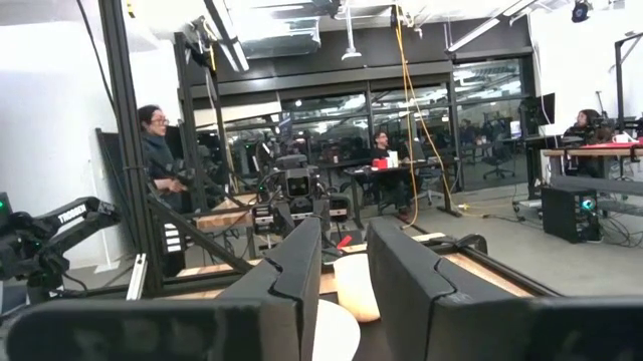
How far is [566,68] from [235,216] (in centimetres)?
481.8

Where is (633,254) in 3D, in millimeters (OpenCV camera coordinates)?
(2606, 615, 2681)

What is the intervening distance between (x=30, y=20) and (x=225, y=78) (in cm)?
201.0

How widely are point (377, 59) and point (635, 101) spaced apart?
298.2 cm

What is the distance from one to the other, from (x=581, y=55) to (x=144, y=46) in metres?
5.248

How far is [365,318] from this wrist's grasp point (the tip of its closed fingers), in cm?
45.9

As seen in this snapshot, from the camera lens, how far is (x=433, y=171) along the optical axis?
4848mm

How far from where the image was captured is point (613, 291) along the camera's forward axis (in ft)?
7.059

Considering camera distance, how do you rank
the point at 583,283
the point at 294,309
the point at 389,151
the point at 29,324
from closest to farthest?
1. the point at 29,324
2. the point at 294,309
3. the point at 583,283
4. the point at 389,151

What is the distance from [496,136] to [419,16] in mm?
2105

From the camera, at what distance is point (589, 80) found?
4.022 meters

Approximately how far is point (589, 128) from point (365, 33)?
294.2 cm

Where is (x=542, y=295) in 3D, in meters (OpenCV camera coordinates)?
(0.369, 0.190, 0.533)

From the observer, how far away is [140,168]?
2.299ft

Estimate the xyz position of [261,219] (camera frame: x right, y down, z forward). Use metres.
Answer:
(-0.102, 0.072, 0.605)

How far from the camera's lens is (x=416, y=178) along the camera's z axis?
4.823 metres

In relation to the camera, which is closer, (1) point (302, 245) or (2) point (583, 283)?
(1) point (302, 245)

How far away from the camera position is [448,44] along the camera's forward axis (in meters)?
4.790

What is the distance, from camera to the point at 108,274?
3199 mm

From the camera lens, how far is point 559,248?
9.836 feet

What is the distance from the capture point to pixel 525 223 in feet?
12.704

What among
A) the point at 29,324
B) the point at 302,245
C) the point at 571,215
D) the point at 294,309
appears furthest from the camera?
the point at 571,215

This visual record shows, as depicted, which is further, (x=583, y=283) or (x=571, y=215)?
(x=571, y=215)

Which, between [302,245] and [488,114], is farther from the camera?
[488,114]

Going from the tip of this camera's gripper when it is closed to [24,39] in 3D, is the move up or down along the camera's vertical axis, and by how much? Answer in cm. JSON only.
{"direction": "up", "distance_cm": 138.3}

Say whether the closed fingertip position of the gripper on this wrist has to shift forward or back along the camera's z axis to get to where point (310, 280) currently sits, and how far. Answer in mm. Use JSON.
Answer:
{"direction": "back", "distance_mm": 32}

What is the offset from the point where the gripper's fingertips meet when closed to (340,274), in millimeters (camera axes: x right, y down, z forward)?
(27, 136, 427)
